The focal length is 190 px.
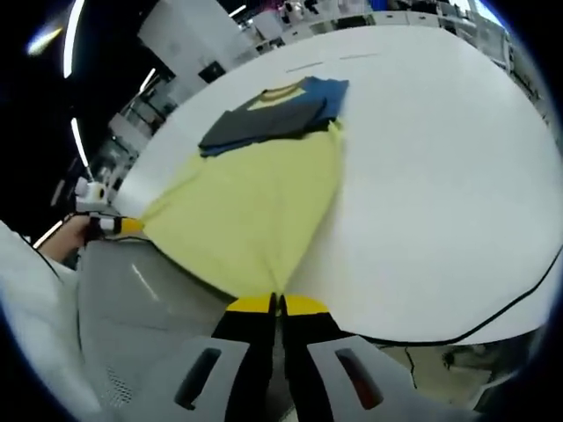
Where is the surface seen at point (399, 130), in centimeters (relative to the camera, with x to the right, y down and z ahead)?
(15.1, -10.1, 18.0)

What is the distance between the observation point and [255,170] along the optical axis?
0.255 metres

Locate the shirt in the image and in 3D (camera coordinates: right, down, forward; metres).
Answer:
[256, 202], at (-0.026, -0.011, 0.218)

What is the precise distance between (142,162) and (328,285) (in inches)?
56.33

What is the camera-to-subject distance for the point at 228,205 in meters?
0.242

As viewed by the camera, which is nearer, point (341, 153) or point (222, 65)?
point (341, 153)

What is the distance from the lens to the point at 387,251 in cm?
13.5

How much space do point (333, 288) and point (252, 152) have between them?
0.230 metres

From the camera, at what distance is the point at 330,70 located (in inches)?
13.45

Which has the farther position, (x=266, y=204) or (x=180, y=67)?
(x=180, y=67)

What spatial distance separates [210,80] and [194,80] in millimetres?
844

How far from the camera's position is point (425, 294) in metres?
0.101

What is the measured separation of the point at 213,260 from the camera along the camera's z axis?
19.8 centimetres

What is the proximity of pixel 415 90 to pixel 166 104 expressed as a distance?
6852mm

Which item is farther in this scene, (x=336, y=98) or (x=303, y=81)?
(x=303, y=81)

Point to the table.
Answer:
(440,176)

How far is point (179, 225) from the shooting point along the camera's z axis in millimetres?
274

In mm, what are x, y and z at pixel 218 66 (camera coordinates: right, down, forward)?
(-891, -2171, 2056)

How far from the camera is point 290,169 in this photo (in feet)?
0.743
